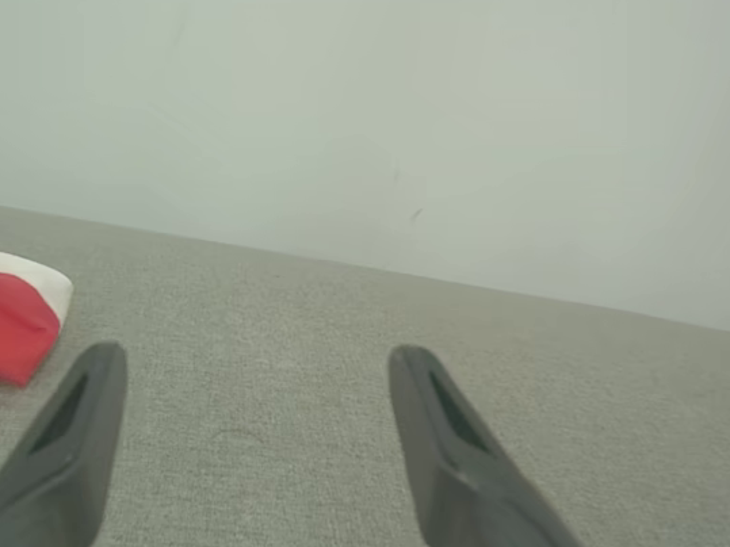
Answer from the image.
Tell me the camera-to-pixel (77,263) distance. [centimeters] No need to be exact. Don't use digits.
thirty-eight centimetres

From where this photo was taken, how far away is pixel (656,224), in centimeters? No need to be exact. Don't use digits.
seventy-eight centimetres

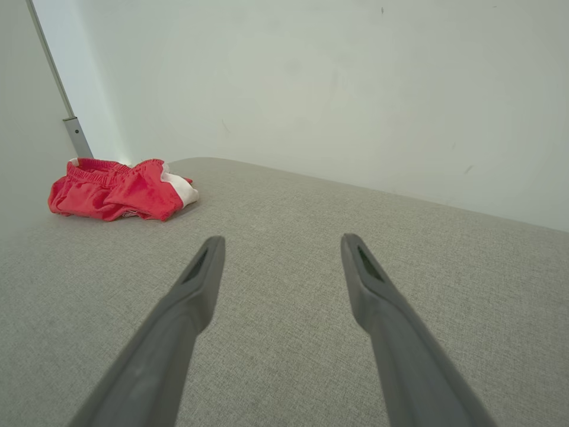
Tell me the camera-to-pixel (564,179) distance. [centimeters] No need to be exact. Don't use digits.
forty-three centimetres

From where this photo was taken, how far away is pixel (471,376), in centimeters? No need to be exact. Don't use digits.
seventeen centimetres

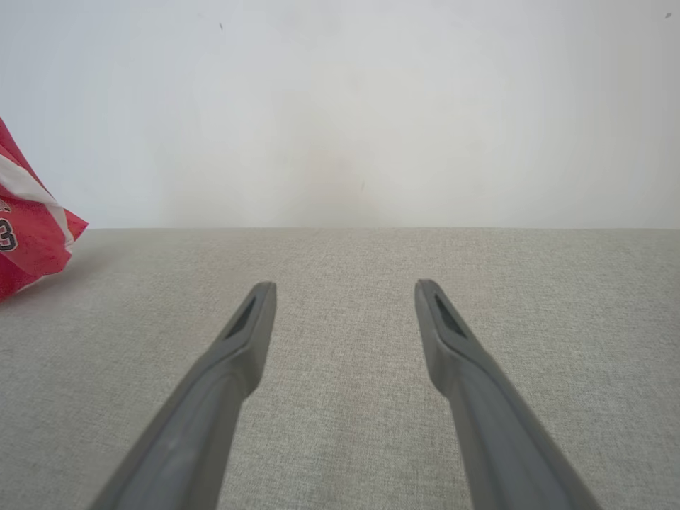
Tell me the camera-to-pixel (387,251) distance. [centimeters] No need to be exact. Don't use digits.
thirty-five centimetres

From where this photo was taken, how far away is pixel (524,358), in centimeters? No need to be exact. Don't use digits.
twenty-one centimetres

